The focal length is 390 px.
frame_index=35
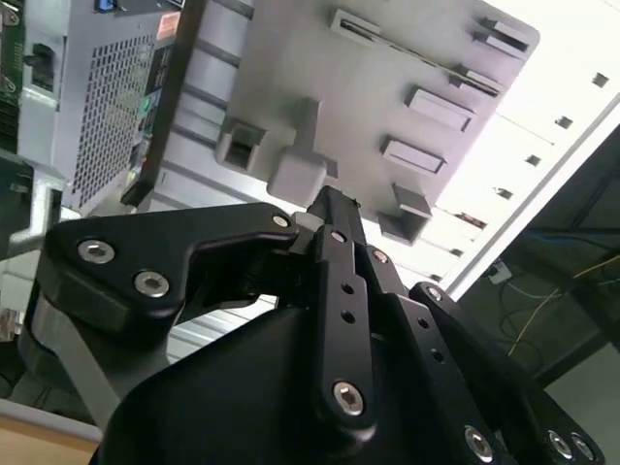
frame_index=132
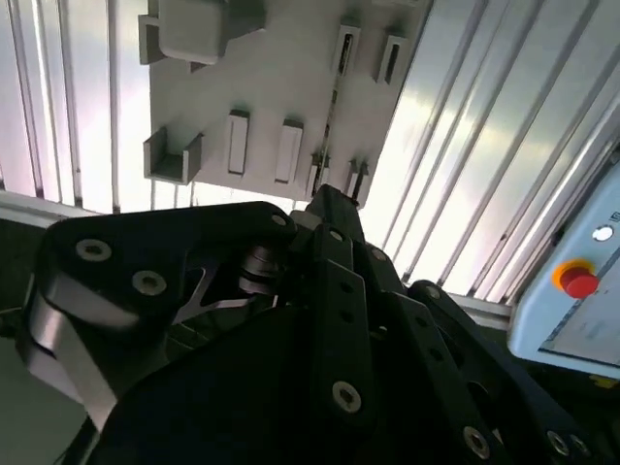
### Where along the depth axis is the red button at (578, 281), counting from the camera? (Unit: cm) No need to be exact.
35 cm.

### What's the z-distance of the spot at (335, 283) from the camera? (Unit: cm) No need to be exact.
9 cm.

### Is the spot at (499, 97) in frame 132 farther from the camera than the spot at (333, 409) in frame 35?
Yes.

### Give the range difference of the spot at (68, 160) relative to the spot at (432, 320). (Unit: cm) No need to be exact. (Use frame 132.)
27 cm.

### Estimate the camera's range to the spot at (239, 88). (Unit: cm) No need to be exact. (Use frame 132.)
32 cm.

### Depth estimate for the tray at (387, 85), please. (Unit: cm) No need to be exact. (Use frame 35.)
32 cm.

